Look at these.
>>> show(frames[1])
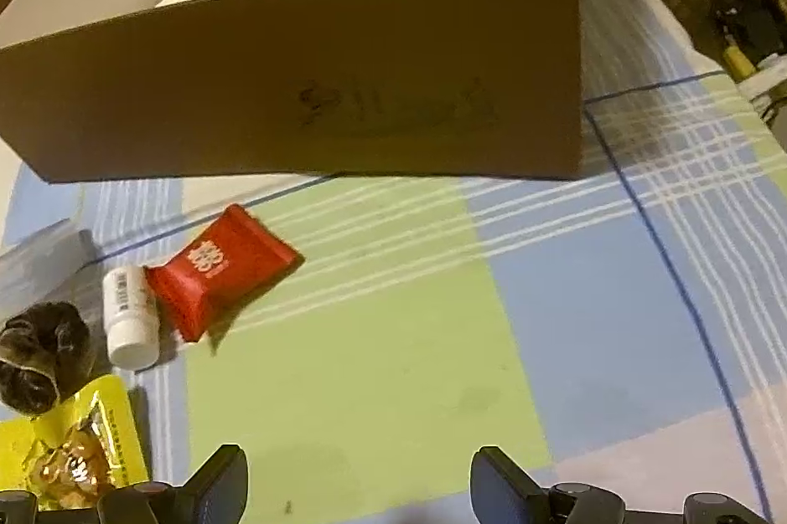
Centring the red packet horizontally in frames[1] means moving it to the right.
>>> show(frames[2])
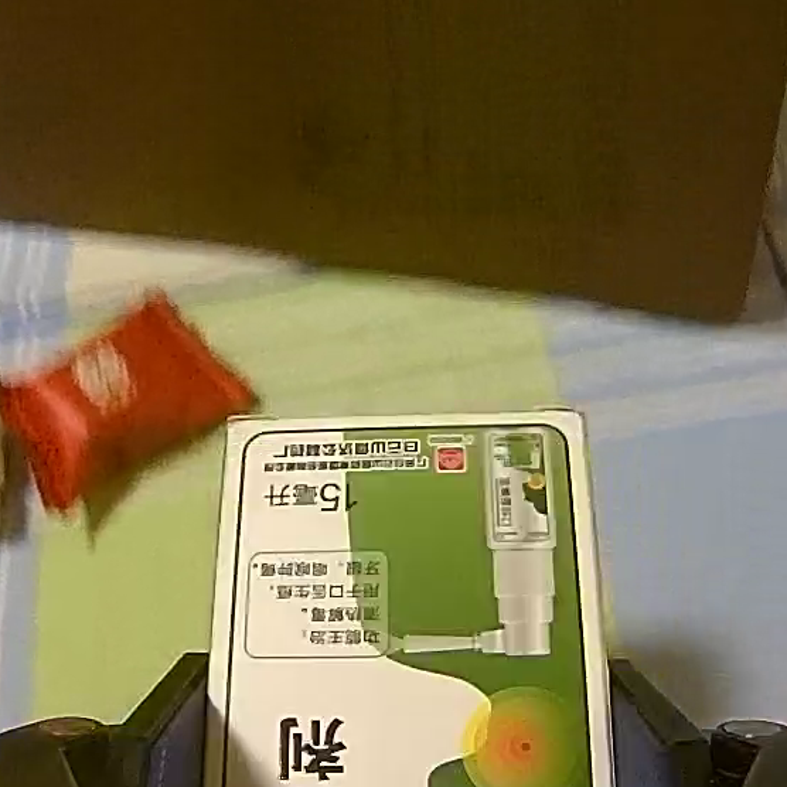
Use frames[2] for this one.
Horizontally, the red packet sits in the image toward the left.
